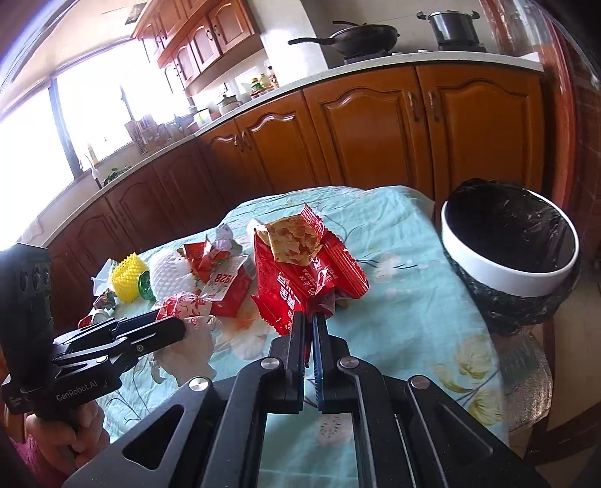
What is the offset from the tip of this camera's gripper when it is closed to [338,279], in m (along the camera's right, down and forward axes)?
(0.017, -0.025, 0.001)

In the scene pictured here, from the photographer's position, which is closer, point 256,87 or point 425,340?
point 425,340

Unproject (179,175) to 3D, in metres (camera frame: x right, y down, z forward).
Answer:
(-0.819, -0.534, 1.277)

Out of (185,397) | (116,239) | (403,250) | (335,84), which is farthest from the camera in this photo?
(116,239)

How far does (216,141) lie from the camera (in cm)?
121.4

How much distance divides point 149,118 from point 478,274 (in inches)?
81.93

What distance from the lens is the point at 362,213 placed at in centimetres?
36.5

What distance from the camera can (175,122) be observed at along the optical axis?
143.2 cm

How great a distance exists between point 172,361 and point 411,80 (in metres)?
0.886

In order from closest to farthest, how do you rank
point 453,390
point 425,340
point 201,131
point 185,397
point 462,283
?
1. point 185,397
2. point 453,390
3. point 425,340
4. point 462,283
5. point 201,131

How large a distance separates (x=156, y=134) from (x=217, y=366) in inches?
73.79

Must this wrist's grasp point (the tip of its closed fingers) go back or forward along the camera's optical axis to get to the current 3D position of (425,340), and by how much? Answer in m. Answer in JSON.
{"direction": "forward", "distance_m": 0.038}

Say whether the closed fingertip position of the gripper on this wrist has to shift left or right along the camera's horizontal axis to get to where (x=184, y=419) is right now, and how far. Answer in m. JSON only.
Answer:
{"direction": "left", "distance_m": 0.036}

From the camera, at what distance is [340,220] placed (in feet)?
1.196

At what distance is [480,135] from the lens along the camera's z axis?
20.53 inches

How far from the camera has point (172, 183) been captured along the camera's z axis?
1251 mm

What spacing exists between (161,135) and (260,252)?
189.5cm

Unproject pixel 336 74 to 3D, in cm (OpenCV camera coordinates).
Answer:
(11.3, -66.1, 63.7)

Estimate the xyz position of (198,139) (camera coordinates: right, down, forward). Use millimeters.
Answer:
(-711, -791, 1281)

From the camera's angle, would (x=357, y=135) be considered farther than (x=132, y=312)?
Yes

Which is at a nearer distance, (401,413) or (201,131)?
(401,413)

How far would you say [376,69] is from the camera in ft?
1.841

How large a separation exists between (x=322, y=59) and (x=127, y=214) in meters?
1.375

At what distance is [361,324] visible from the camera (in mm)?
203

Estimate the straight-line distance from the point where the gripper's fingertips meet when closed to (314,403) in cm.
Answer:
7.7

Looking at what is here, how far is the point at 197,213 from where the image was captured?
4.693 ft

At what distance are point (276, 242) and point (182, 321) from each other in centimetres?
8.9
